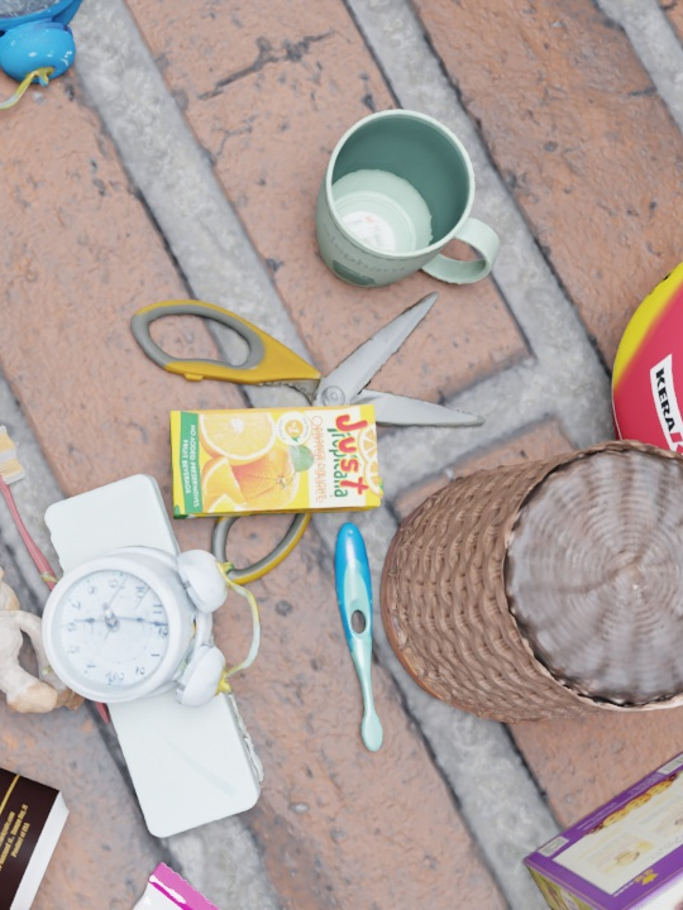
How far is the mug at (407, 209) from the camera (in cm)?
67.9
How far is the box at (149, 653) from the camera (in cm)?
65.9
